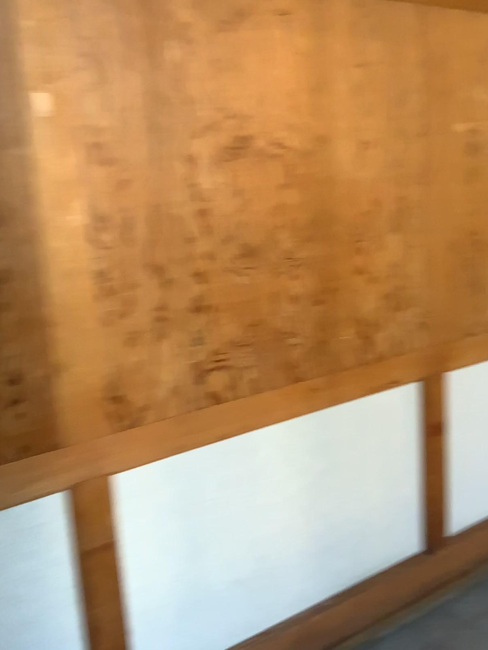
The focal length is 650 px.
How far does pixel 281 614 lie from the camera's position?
2.08m

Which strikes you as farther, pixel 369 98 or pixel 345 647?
pixel 345 647

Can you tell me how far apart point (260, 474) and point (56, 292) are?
0.85 m

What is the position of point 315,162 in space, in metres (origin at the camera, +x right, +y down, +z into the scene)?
(0.21, -0.47, 1.87)

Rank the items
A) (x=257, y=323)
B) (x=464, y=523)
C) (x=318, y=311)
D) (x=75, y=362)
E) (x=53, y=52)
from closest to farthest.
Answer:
1. (x=53, y=52)
2. (x=75, y=362)
3. (x=257, y=323)
4. (x=318, y=311)
5. (x=464, y=523)

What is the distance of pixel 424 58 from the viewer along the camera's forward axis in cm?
207

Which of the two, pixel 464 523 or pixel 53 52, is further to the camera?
pixel 464 523

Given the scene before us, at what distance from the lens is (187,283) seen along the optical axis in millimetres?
1690

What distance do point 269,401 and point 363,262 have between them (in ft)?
1.76

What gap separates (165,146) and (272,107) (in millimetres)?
352

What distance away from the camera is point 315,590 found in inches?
84.6

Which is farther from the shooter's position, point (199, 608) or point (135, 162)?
point (199, 608)

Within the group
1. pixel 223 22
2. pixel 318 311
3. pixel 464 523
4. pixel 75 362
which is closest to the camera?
pixel 75 362

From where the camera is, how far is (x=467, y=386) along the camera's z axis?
2.48 m

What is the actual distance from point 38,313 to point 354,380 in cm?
105

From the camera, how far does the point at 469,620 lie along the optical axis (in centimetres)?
233

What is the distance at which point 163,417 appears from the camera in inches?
67.4

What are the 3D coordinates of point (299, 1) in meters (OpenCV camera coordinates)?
(0.15, -0.89, 1.77)

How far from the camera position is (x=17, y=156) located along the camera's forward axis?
140cm

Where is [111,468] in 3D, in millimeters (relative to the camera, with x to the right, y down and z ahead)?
(-336, 364, 1641)

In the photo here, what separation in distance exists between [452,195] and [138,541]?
59.4 inches

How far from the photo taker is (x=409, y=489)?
235 centimetres

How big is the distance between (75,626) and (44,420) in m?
0.57
